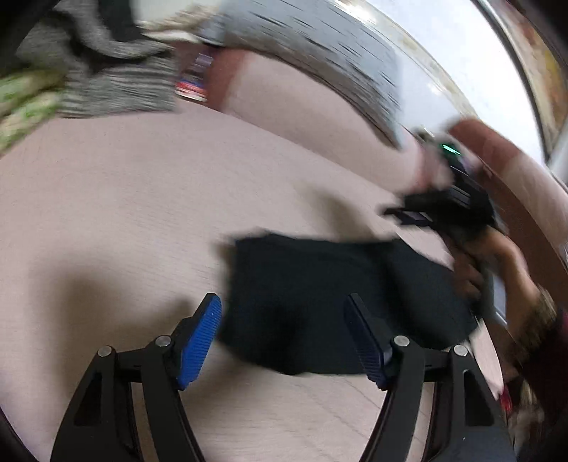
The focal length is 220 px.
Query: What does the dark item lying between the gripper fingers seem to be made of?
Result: Soft fabric
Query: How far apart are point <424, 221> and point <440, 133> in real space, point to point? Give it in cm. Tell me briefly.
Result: That's roughly 91 cm.
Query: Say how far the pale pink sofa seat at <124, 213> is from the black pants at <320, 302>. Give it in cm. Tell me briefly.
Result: Around 20 cm.
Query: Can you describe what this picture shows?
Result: A black garment lies on a pale pink padded seat in front of a gripper with blue-tipped fingers, while a blurry hand holds a black device on the right and more fabric sits in the background.
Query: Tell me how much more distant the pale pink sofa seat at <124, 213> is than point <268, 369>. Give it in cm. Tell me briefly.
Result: by 2 cm
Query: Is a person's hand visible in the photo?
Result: Yes, on the right.
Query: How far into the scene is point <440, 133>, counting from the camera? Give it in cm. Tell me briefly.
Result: Around 77 cm.
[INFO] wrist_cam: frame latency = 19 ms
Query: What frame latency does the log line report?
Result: The log reports a frame latency of 19 ms.
